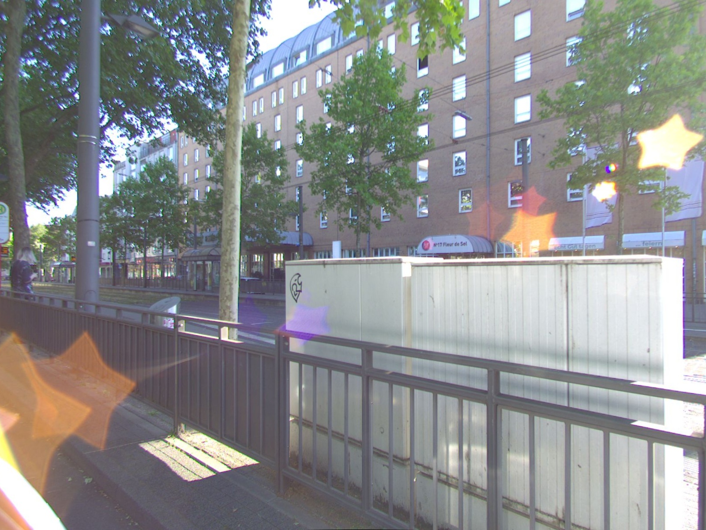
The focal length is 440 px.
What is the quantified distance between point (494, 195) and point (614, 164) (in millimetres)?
18508

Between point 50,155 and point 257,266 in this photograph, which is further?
point 257,266

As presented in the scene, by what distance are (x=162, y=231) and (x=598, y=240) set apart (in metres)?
32.6

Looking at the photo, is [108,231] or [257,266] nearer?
[108,231]

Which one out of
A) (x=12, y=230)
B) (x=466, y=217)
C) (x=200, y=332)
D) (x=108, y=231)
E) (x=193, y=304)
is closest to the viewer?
(x=200, y=332)

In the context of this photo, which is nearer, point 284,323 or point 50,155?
point 284,323

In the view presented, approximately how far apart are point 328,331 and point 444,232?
22685mm

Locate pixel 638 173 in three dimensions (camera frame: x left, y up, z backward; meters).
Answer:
(-7.38, 2.29, -11.20)

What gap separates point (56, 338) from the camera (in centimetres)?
645

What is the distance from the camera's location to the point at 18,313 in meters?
8.27

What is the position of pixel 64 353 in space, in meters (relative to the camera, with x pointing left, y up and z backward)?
(3.93, -1.18, -6.09)

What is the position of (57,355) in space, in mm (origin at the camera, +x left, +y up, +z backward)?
(4165, -1240, -6309)

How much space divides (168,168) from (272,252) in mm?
13803

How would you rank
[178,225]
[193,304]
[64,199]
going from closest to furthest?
[193,304], [64,199], [178,225]

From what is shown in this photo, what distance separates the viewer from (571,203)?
26.8 meters

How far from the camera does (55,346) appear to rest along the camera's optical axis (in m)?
6.40

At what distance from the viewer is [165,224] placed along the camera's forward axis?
131 feet

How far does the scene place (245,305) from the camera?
23799mm

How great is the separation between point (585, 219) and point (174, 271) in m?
59.1

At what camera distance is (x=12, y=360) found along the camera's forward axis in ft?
23.0

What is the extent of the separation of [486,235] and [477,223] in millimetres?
1137

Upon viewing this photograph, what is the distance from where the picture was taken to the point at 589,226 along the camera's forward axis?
21827mm

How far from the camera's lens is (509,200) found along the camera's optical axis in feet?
98.0
